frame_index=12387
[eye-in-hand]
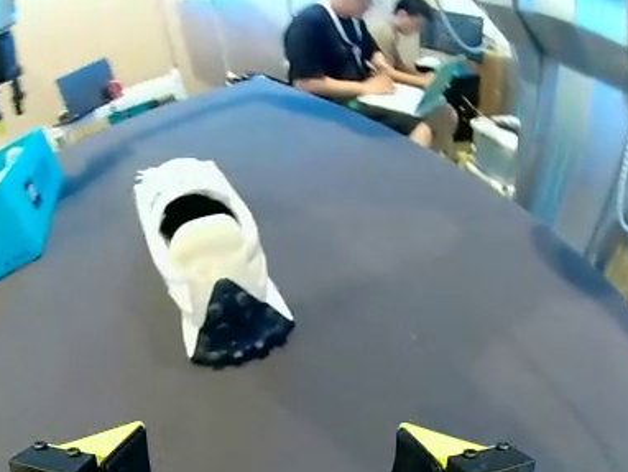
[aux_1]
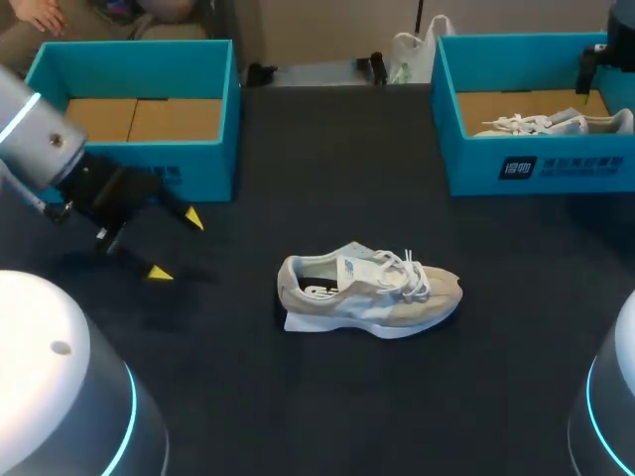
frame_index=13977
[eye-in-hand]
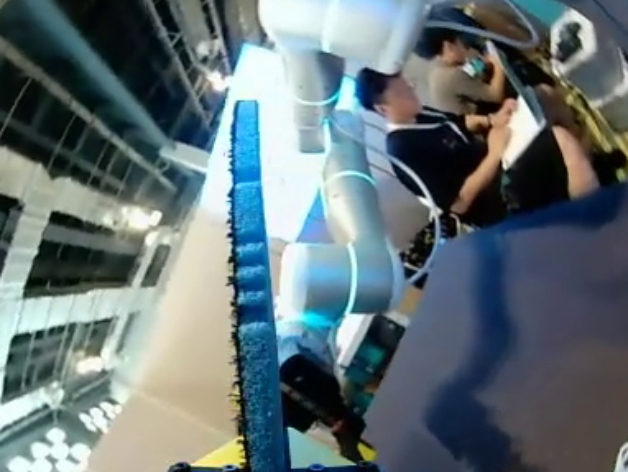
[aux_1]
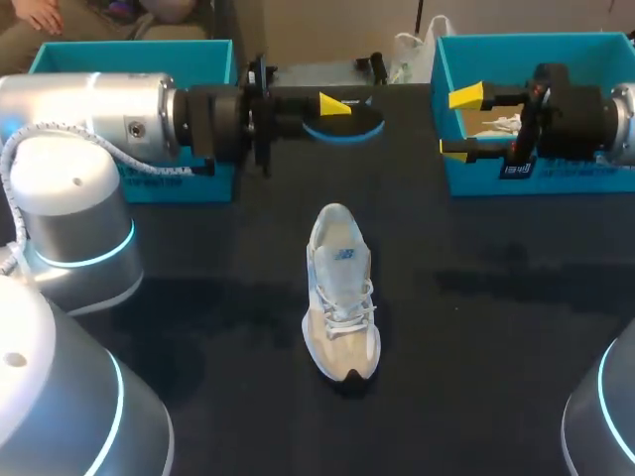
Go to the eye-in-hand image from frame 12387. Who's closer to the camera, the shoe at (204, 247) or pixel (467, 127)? Closer: the shoe at (204, 247)
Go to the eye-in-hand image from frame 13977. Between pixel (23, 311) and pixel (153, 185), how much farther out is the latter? About 2743mm further away.
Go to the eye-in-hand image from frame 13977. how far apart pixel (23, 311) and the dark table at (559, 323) Roughly 5606mm in a straight line.
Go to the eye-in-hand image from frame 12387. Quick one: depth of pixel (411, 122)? Roughly 1312mm from the viewpoint.
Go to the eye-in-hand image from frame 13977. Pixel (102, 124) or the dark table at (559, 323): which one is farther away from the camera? Pixel (102, 124), by depth.
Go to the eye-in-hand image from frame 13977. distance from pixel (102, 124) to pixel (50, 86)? My estimate is 1242mm.
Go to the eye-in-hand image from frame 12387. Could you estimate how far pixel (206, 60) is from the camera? I'd estimate 2046mm.
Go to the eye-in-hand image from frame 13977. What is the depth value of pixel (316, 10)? Approximately 322mm.
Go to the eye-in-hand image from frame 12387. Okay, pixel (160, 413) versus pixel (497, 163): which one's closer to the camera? Pixel (160, 413), by the look of it.
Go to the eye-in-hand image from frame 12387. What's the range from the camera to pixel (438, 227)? I'd estimate 393mm.
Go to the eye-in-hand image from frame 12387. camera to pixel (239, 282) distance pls 230mm.
